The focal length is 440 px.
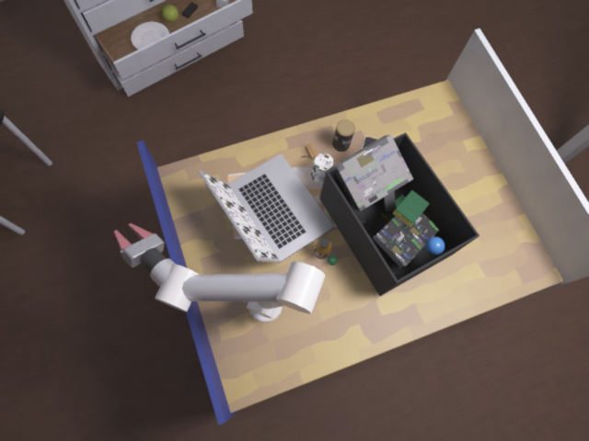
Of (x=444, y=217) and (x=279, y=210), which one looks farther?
(x=279, y=210)

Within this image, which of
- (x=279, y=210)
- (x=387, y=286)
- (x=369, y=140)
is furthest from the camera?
(x=369, y=140)

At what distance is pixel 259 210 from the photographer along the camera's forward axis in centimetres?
154.6

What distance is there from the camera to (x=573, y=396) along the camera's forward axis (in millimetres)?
2008

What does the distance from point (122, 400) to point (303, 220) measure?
3.824 feet

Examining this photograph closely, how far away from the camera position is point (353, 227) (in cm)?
138.5

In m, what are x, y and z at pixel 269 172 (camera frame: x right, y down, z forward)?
(-0.091, -0.174, 1.598)

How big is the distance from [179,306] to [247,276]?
17.2 centimetres

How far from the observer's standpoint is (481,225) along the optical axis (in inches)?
62.06

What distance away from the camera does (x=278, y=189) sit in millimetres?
1577

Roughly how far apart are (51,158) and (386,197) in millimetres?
1767

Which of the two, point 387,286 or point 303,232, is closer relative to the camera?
point 387,286

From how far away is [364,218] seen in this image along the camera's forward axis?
5.131 feet

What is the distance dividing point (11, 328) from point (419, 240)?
1829 millimetres

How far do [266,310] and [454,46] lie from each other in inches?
84.75

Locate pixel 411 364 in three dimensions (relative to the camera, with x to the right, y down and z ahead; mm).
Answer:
(535, 657, 2026)

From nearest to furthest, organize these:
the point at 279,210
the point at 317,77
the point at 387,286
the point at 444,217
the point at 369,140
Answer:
the point at 387,286
the point at 444,217
the point at 279,210
the point at 369,140
the point at 317,77

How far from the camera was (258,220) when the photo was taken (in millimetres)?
1536

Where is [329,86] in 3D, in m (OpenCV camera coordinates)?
(0.195, -0.757, 2.513)

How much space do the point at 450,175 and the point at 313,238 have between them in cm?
57.2

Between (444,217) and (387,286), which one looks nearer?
(387,286)

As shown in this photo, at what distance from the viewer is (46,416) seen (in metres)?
1.893

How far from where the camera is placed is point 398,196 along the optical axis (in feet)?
5.242
